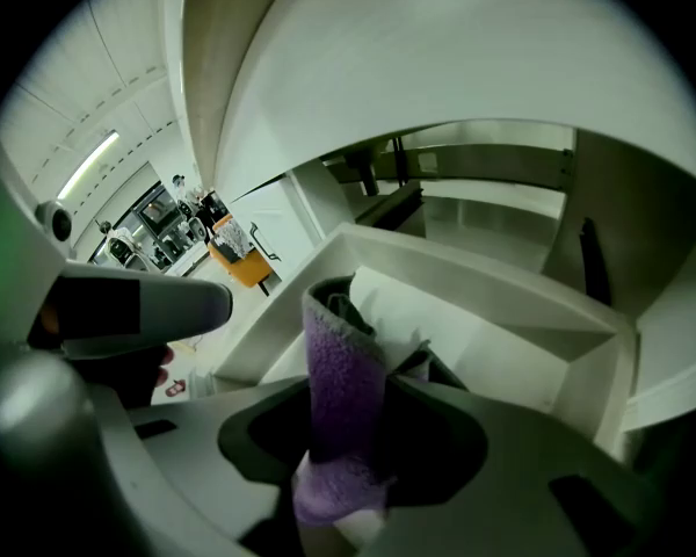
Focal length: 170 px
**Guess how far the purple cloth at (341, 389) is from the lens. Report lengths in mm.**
65 millimetres

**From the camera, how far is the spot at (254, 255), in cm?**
100.2 centimetres

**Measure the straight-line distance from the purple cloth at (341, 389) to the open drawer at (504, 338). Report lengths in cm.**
12.7 centimetres

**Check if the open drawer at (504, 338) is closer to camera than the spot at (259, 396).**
nope

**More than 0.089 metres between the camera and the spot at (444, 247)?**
yep

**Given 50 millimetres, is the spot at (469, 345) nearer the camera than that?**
nope

